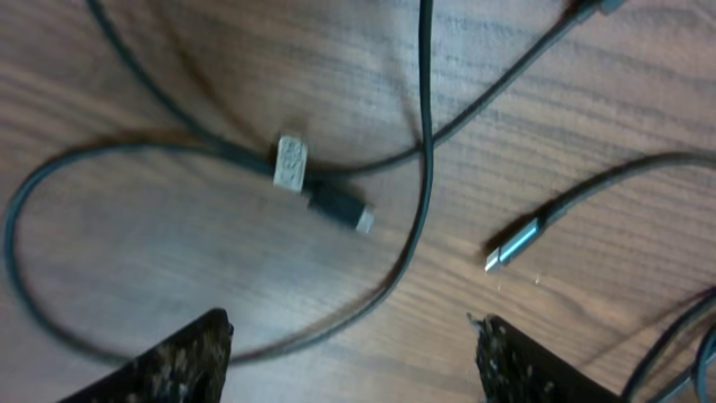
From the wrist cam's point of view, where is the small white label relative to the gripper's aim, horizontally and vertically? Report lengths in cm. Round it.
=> left: 2 cm, up: 3 cm
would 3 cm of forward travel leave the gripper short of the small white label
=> yes
